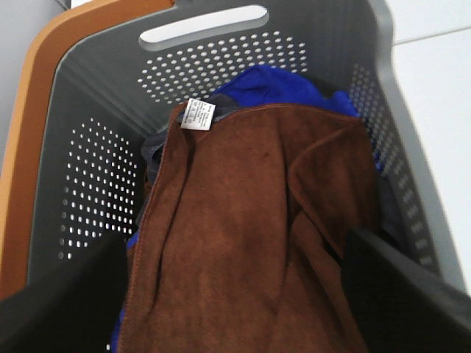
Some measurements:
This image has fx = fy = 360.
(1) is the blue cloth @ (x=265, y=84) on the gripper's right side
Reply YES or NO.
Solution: YES
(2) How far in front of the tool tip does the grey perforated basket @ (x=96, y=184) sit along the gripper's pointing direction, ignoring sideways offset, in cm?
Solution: 20.2 centimetres
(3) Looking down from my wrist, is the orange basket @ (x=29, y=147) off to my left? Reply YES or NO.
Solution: YES
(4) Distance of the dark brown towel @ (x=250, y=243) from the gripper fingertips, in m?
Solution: 0.152 metres
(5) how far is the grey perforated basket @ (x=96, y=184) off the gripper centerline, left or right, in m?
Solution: 0.122 metres left
